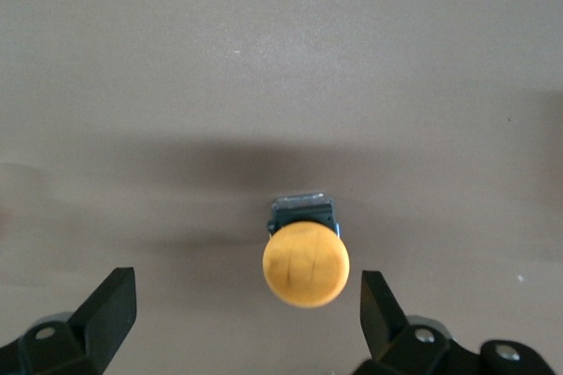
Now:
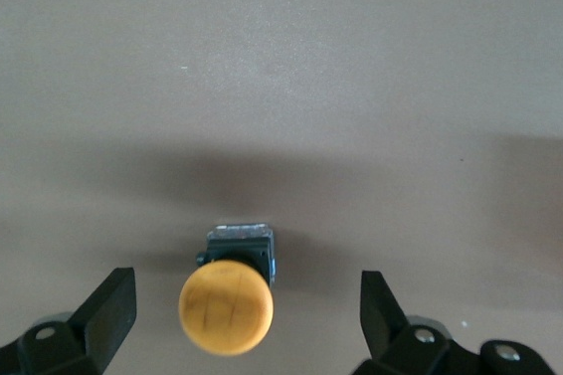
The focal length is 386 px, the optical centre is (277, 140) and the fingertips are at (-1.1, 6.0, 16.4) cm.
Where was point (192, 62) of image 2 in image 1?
[244, 45]
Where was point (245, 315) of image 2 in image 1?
[324, 269]
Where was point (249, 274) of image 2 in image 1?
[325, 231]
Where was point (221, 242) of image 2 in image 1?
[286, 211]
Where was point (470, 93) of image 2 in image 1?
[515, 53]
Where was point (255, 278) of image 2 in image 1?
[330, 234]
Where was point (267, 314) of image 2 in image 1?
[344, 266]
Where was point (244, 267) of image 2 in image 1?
[319, 226]
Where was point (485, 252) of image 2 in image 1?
[538, 208]
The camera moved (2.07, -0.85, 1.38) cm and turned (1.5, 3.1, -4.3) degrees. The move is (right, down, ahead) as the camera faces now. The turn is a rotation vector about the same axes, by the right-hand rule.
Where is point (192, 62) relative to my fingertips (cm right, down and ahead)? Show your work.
Match in image 1: (244, 45)
Lens distortion: small
Corrected for the turn = (244, 45) rotated by (-1.5, -3.1, 4.3) degrees = (230, 52)
Shift in x = 230 - 192 = 38 px
Pixels from centre = 230 - 277 = -47 px
Depth = (focal length * move right - pixels from centre * move ahead) / shift = (386 * 2.07 - (-47) * 1.38) / 38 = (799.02 - (-64.86)) / 38 = 863.88 / 38 = 22.7 cm
Right of the camera = (x - centre x) * depth / focal length = (192 - 277) * 22.7 / 386 = -5.0 cm
Down from the camera = (y - centre y) * depth / focal length = (62 - 140) * 22.7 / 386 = -4.6 cm
Offset = (right, down, depth) - fingertips = (-5.0, -4.6, 22.7) - (-1.1, 6.0, 16.4) = (-3.9, -10.6, 6.3) cm
Would the fingertips close on that exact spot? no
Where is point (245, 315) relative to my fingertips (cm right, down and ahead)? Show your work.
Match in image 1: (324, 269)
Lens distortion: small
Corrected for the turn = (324, 269) rotated by (-1.5, -3.1, 4.3) degrees = (293, 282)
Shift in x = 293 - 245 = 48 px
Pixels from centre = 293 - 277 = 16 px
Depth = (focal length * move right - pixels from centre * move ahead) / shift = (386 * 2.07 - 16 * 1.38) / 48 = (799.02 - 22.08) / 48 = 776.94 / 48 = 16.2 cm
Right of the camera = (x - centre x) * depth / focal length = (245 - 277) * 16.2 / 386 = -1.3 cm
Down from the camera = (y - centre y) * depth / focal length = (315 - 140) * 16.2 / 386 = 7.3 cm
Offset = (right, down, depth) - fingertips = (-1.3, 7.3, 16.2) - (-1.1, 6.0, 16.4) = (-0.2, 1.3, -0.2) cm
Would the fingertips close on that exact spot? maybe
